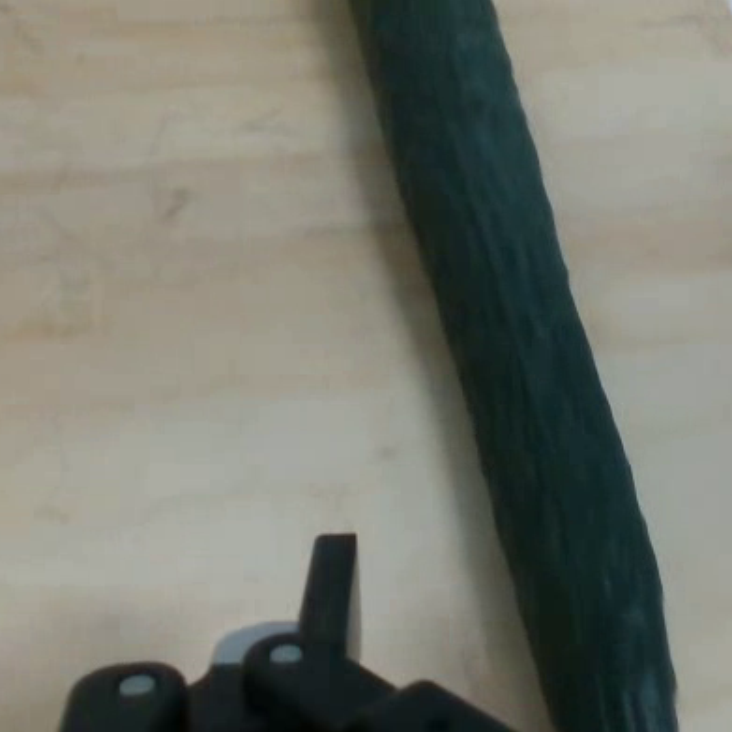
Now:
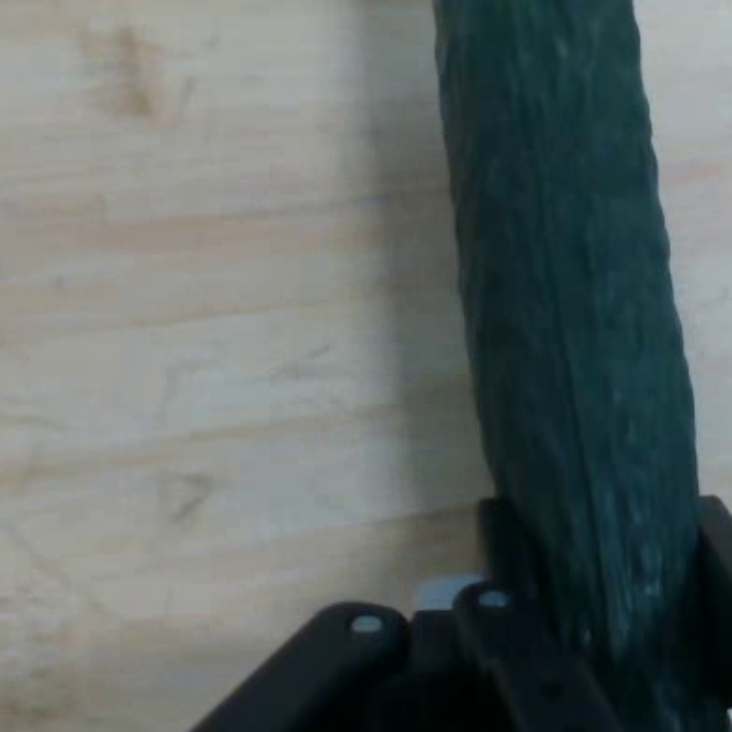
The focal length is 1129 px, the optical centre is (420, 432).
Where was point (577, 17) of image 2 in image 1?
out of view
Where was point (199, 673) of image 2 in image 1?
[181, 310]
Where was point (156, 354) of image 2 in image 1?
[151, 109]
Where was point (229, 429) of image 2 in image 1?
[202, 161]
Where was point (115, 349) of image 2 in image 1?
[122, 103]
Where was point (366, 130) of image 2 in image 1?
out of view
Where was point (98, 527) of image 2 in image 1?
[110, 215]
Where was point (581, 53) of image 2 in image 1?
out of view
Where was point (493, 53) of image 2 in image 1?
out of view
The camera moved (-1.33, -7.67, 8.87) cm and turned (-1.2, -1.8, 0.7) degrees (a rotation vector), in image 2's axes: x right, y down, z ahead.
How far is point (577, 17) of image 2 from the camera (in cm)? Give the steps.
Same point in image 1: out of view, so can't triangulate
Depth by eye ≈ 19.0 cm
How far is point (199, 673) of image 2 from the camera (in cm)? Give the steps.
Same point in image 1: (181, 310)
Lens distortion: small
Corrected for the turn = (181, 310) rotated by (1.2, 1.8, -0.7) degrees = (216, 290)
Shift in y = 290 − 673 = -383 px
Pixels from centre = 290 − 432 = -142 px
Depth = (focal length × move down − pixels from centre × move ahead) / shift = (1129 × (-7.67) − (-142) × 8.87) / (-383) = (-8659.43 − (-1259.54)) / (-383) = -7399.89 / (-383) = 19.3 cm
